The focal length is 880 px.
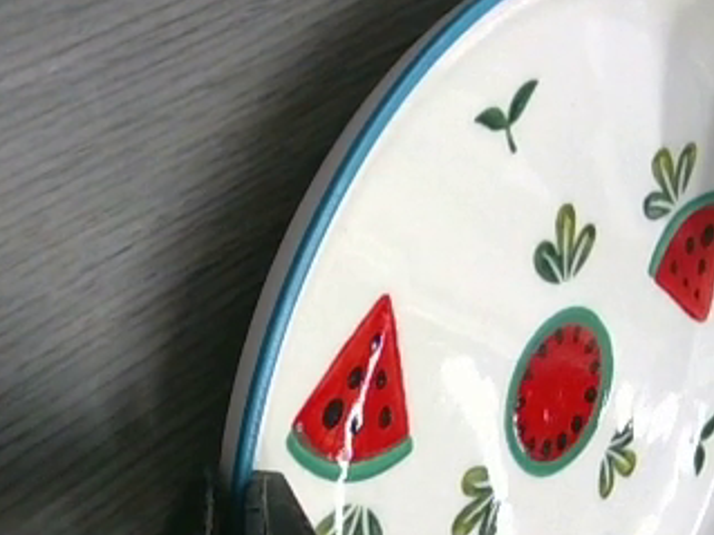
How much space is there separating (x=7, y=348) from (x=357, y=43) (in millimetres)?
83

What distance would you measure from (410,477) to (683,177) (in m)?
0.107

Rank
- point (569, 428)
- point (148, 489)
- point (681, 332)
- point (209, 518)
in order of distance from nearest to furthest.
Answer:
point (209, 518), point (148, 489), point (569, 428), point (681, 332)

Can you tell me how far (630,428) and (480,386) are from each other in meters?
0.068

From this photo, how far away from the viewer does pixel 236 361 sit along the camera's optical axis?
156 millimetres

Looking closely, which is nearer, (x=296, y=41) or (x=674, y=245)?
(x=296, y=41)

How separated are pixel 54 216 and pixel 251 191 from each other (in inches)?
1.44

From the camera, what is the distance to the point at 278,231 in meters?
0.159

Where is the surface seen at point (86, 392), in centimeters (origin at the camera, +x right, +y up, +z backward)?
(-4.3, -2.0, -13.6)

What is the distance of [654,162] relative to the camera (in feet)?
0.723

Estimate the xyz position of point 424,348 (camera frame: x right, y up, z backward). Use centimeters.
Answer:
(1.3, -1.6, -17.8)

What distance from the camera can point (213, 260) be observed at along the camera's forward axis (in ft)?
0.491

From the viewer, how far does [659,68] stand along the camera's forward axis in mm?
211

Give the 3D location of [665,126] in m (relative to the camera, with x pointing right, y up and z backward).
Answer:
(0.071, 0.032, -0.219)

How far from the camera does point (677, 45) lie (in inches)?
8.32

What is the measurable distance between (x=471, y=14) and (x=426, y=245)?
0.042m

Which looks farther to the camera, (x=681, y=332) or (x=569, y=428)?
(x=681, y=332)

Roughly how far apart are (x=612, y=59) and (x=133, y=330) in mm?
120

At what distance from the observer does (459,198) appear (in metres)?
0.178

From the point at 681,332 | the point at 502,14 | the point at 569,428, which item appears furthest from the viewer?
the point at 681,332

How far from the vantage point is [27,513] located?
0.131m

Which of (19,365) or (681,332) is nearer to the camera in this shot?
(19,365)

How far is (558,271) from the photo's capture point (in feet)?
0.669
